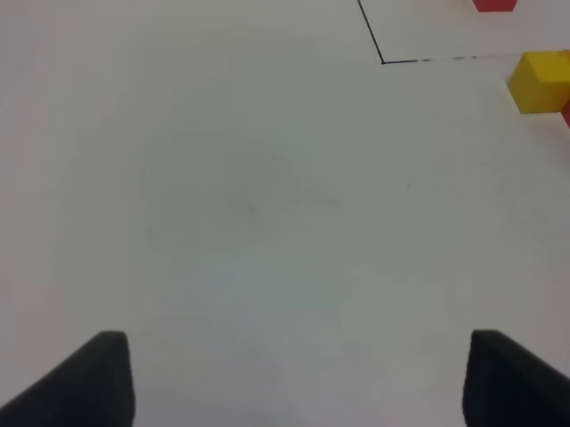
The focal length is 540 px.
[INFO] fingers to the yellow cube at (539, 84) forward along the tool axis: 36.9 centimeters.
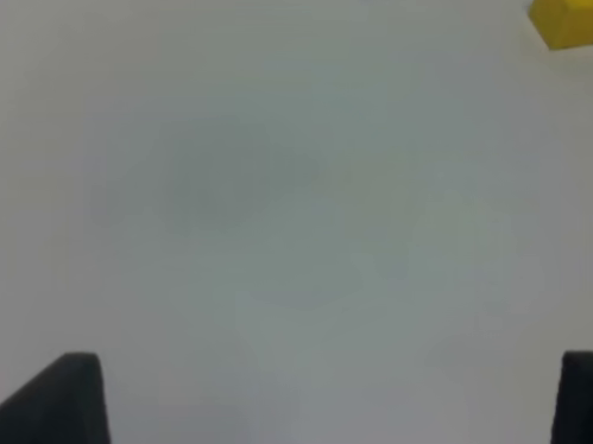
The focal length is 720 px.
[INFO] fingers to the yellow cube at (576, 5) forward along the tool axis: 38.4 centimeters.
